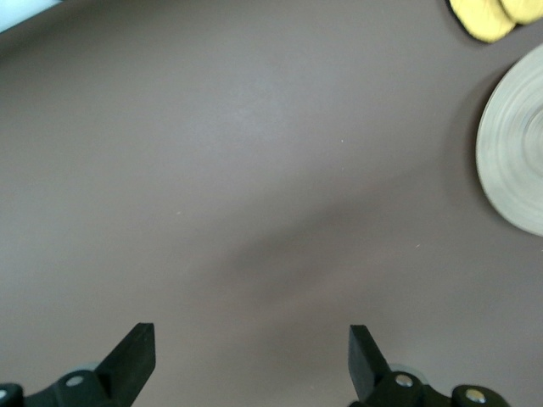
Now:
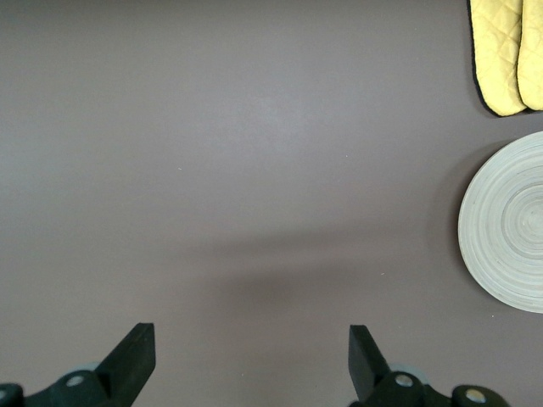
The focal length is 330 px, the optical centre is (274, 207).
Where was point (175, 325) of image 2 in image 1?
[227, 360]
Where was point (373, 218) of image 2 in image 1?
[389, 193]
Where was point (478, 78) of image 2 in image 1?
[454, 9]
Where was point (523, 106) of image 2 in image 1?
[513, 23]
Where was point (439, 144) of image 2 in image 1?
[433, 94]
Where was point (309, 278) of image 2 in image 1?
[343, 273]
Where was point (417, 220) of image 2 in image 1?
[435, 180]
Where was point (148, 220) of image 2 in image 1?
[165, 270]
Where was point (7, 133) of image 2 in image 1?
out of view
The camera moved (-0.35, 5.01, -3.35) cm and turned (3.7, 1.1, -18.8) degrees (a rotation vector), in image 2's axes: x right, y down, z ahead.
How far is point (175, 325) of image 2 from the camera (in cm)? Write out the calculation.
Match in image 1: (227, 360)
Lens distortion: small
With the camera's turn undone = (227, 360) rotated by (-3.7, -1.1, 18.8) degrees = (167, 362)
Parallax in y = 362 - 325 = 37 px
Pixels from centre = 362 - 207 = 155 px
Depth = (focal length × move down - pixels from centre × move ahead) / parallax = (330 × 5.01 - 155 × (-3.35)) / 37 = (1653.3 - (-519.25)) / 37 = 2172.55 / 37 = 58.7 cm
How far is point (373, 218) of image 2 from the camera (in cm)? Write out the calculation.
Match in image 1: (389, 193)
Lens distortion: small
With the camera's turn undone = (389, 193) rotated by (-3.7, -1.1, 18.8) degrees = (377, 251)
Parallax in y = 251 - 218 = 33 px
Pixels from centre = 251 - 207 = 44 px
Depth = (focal length × move down - pixels from centre × move ahead) / parallax = (330 × 5.01 - 44 × (-3.35)) / 33 = (1653.3 - (-147.4)) / 33 = 1800.7 / 33 = 54.6 cm
